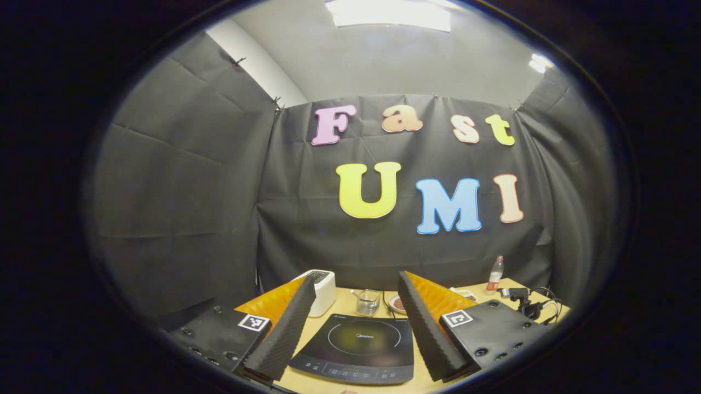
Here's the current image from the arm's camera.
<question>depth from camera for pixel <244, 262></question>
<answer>Maybe 798 millimetres.</answer>
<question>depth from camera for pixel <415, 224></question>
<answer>Maybe 851 millimetres.</answer>
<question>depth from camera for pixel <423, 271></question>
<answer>Maybe 788 millimetres.</answer>
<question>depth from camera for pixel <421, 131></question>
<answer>Maybe 939 millimetres.</answer>
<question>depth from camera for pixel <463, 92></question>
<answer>Maybe 1690 millimetres.</answer>
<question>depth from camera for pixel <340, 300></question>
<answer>Maybe 721 millimetres.</answer>
